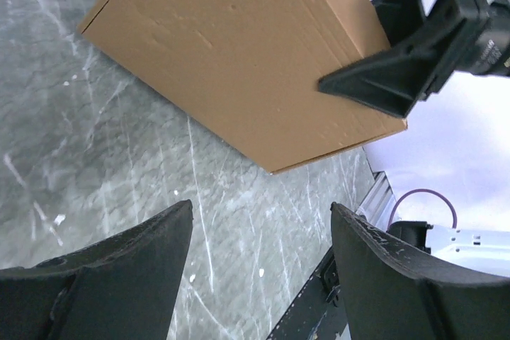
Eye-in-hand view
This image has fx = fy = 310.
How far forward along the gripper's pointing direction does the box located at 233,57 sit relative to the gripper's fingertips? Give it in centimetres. Still 16.6 cm.
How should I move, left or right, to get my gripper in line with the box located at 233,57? Left, that's it.
